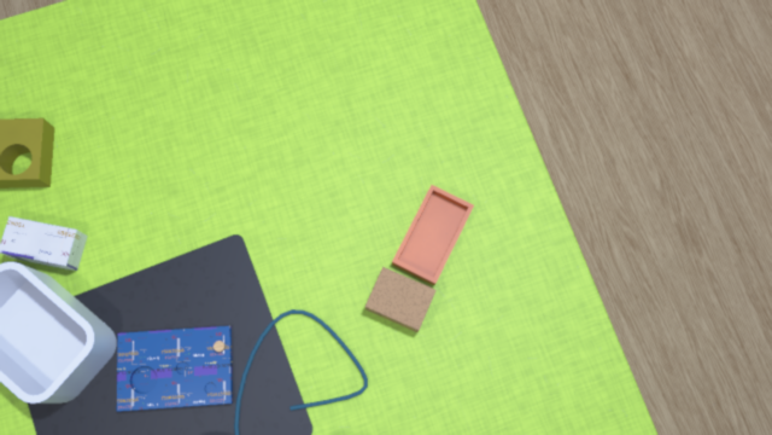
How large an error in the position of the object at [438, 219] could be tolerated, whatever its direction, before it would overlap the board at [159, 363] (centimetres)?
Approx. 20.7 centimeters.
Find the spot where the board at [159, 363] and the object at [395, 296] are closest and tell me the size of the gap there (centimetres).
Approx. 16.2 centimeters.
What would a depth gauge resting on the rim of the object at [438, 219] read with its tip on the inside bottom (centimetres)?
Approx. 1.4 centimeters.
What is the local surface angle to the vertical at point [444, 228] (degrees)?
Approx. 90 degrees.
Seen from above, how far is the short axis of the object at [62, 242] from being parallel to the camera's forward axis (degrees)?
Approx. 11 degrees.
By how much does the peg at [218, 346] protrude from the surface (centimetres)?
Approx. 0.8 centimeters.
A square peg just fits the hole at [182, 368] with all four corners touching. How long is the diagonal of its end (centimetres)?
Approx. 1.5 centimeters.
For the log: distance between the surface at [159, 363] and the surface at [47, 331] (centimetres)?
Approx. 14.0 centimeters.
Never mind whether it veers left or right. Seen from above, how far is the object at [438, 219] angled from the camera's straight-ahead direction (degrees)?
Approx. 22 degrees.
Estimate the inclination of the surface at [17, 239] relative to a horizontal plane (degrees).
Approx. 0 degrees.
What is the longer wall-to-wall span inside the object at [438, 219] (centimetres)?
Approx. 9.8 centimeters.
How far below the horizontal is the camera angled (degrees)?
Approx. 76 degrees.
